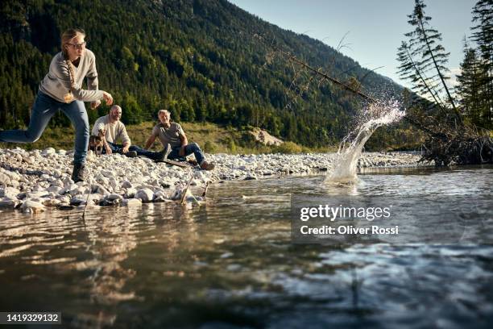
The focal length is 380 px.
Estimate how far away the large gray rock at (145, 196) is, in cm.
588.7
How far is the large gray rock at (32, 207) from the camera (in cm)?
498.4
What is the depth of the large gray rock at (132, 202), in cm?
551.2
